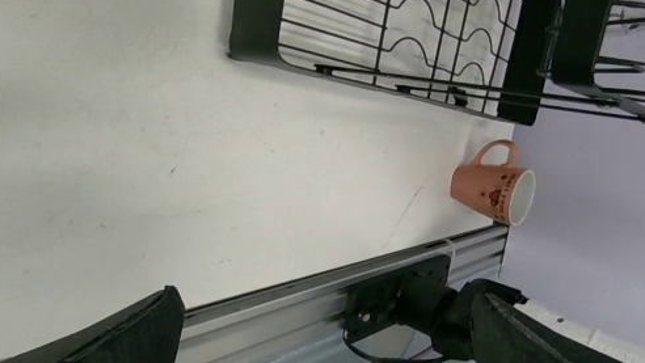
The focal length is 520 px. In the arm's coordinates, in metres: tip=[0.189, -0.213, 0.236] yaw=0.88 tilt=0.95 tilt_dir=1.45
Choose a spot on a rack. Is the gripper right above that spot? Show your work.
Rack: at (374, 15)
Where the gripper would land: (26, 161)
Gap right in the image ≈ 0.282 m
Gap up in the image ≈ 0.073 m
Image right, in the arm's axes = (cos(yaw), sin(yaw)) = (cos(0.88), sin(0.88)) = (0.637, 0.771)
Image up, in the arm's axes = (-sin(yaw), cos(yaw)) = (-0.771, 0.637)
Move = gap right × image right + gap up × image up = 0.282 × (0.637, 0.771) + 0.073 × (-0.771, 0.637) = (0.123, 0.264) m
New position = tip + move = (0.189, -0.213) + (0.123, 0.264) = (0.312, 0.051) m
Length of the move = √(0.123² + 0.264²) = 0.291 m
Lined up (within 0.02 m)? 0.291 ≥ 0.02, so no
